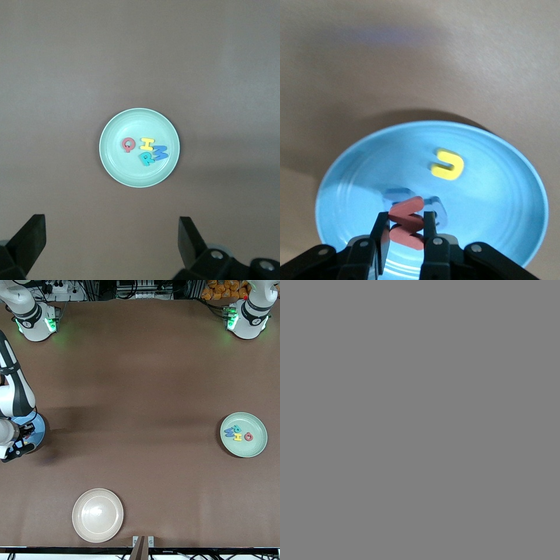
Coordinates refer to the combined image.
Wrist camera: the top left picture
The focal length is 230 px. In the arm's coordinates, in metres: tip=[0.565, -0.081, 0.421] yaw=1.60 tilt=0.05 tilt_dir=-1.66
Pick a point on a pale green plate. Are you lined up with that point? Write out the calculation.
Pale green plate: at (114, 166)
Going straight down, the gripper lands at: (130, 152)
Offset right in the picture ≈ -0.044 m
Offset up in the picture ≈ -0.034 m
Picture right, in the arm's axes = (cos(yaw), sin(yaw)) = (cos(1.60), sin(1.60)) = (-0.029, 1.000)
Picture up, in the arm's axes = (-sin(yaw), cos(yaw)) = (-1.000, -0.029)
Move = offset right × picture right + offset up × picture up = -0.044 × (-0.029, 1.000) + (-0.034) × (-1.000, -0.029) = (0.035, -0.043) m
New position = tip + move = (0.565, -0.081) + (0.035, -0.043) = (0.600, -0.124) m
Distance to move = √(0.035² + (-0.043)²) = 0.055 m
Lined up (within 0.02 m)? 0.055 ≥ 0.02, so no
